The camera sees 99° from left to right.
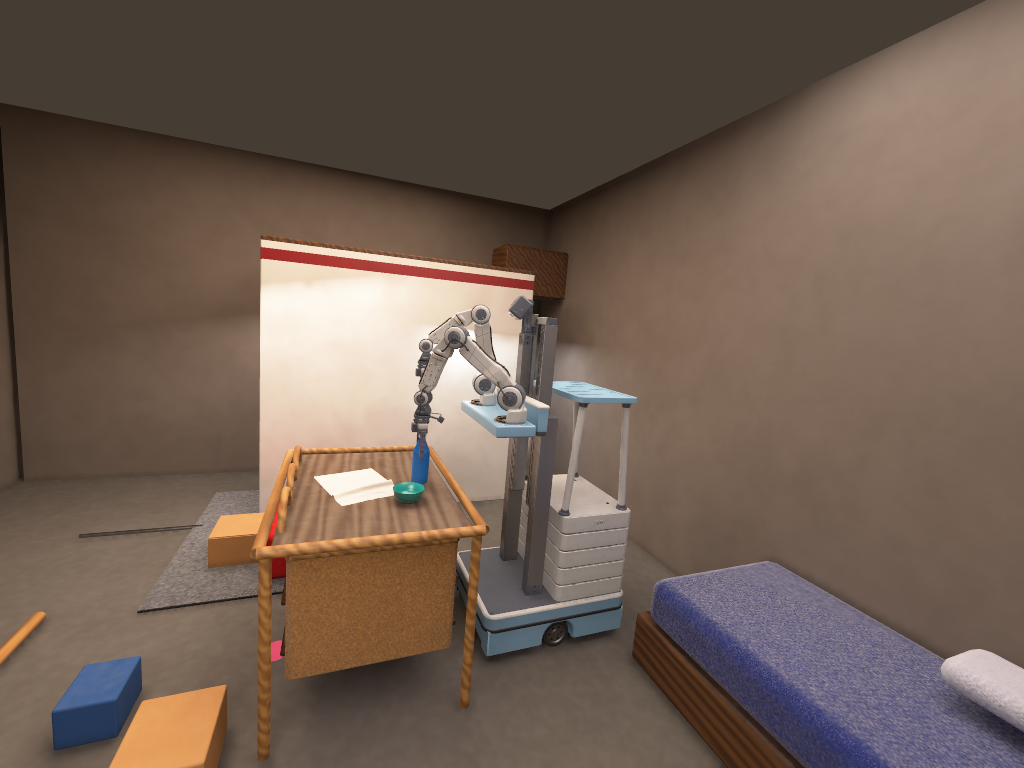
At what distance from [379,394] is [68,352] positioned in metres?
2.33

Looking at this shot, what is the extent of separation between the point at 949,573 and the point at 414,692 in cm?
194.4

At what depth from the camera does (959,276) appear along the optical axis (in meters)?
1.49

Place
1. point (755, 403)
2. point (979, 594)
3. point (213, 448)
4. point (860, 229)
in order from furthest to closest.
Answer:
point (213, 448)
point (755, 403)
point (860, 229)
point (979, 594)

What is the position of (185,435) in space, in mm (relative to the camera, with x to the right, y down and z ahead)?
(-2645, 417, 3560)

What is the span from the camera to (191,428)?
3.57 meters

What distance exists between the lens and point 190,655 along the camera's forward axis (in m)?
1.77

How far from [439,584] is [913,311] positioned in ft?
6.52

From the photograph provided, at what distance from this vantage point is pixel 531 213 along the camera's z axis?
4347mm

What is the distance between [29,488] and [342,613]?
3.31 metres

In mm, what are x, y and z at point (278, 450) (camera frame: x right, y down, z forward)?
(-1557, 444, 2931)

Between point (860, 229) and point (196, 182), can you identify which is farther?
point (196, 182)

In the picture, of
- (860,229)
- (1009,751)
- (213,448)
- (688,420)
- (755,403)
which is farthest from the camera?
(213,448)

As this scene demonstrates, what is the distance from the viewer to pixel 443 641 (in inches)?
63.74

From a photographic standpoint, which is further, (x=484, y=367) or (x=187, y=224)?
(x=187, y=224)

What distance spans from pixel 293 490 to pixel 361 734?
2.904 feet

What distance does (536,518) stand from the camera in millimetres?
1934

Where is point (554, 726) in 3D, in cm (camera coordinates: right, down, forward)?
(15.3, 123.7, 158.6)

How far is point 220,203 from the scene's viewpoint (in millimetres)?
3413

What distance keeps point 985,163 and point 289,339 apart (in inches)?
131.50

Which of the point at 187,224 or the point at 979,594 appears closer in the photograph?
the point at 979,594

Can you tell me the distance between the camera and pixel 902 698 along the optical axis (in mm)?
1301

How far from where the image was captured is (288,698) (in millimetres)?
1612
